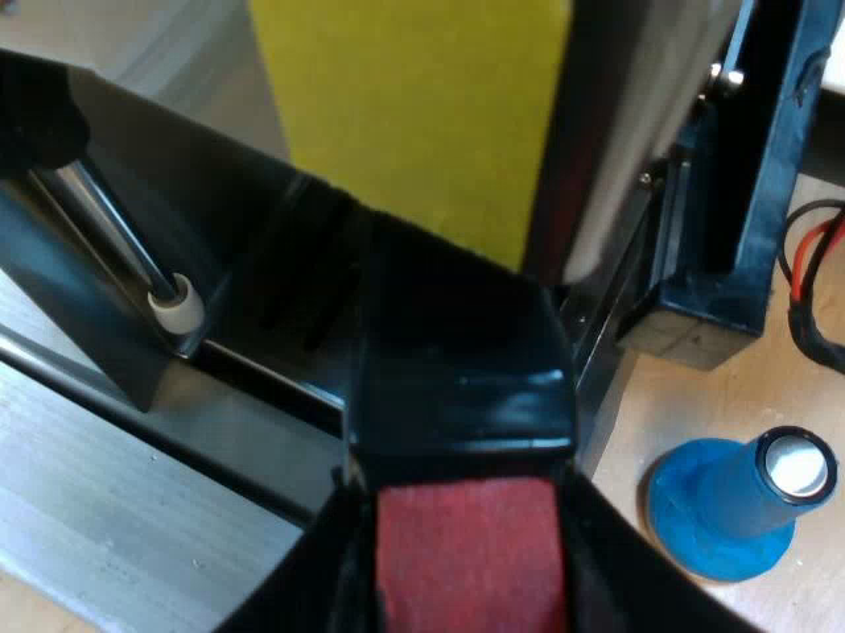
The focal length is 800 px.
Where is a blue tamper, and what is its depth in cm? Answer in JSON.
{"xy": [733, 508], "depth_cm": 25.4}
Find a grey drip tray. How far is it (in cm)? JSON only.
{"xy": [119, 488], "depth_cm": 24.3}
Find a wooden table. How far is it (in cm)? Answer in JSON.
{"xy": [634, 435], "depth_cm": 30.8}
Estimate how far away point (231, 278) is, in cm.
26.4
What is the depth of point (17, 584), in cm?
28.0
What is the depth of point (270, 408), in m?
0.251
